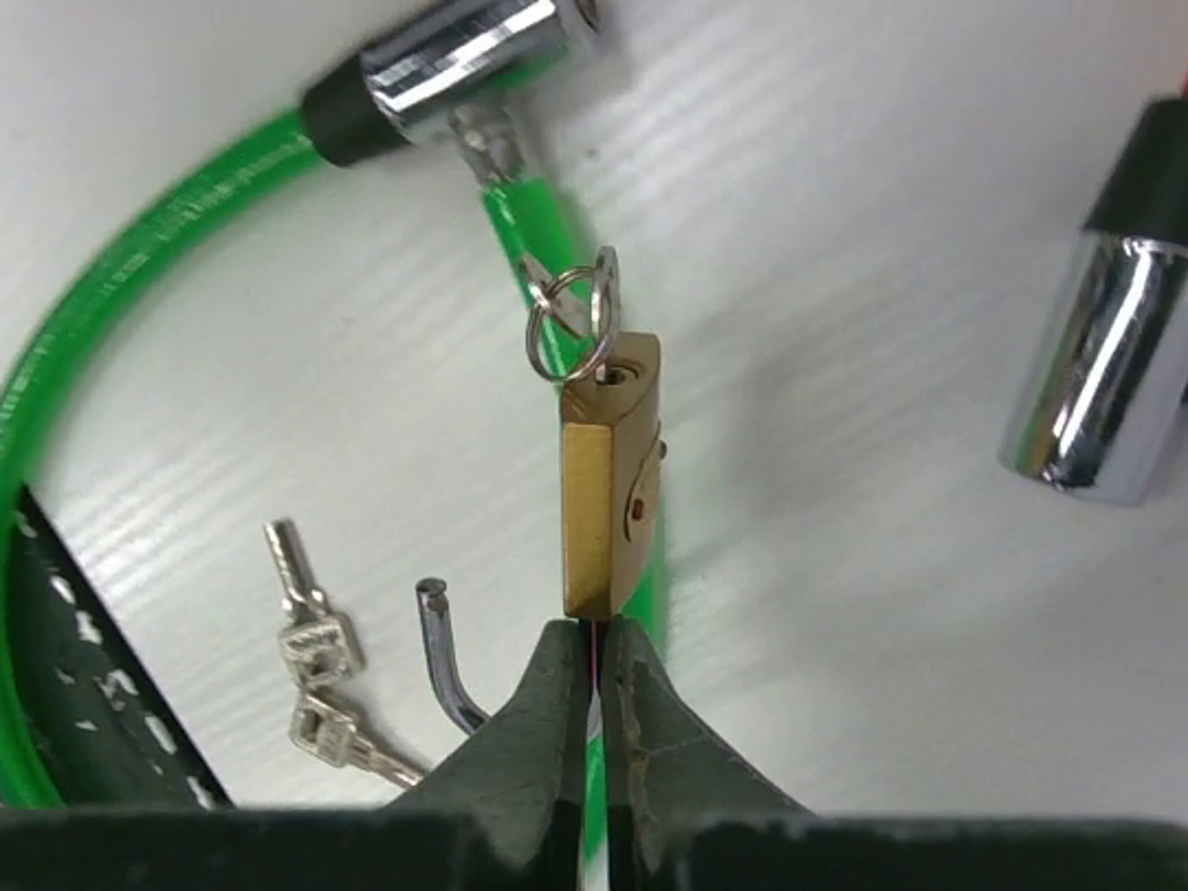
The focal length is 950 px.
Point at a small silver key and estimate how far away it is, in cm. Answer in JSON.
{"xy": [320, 647], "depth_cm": 22.5}
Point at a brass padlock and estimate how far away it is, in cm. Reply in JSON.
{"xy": [610, 401], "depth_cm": 12.5}
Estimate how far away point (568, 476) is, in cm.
12.6
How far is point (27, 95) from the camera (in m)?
0.22
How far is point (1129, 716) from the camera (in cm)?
17.7
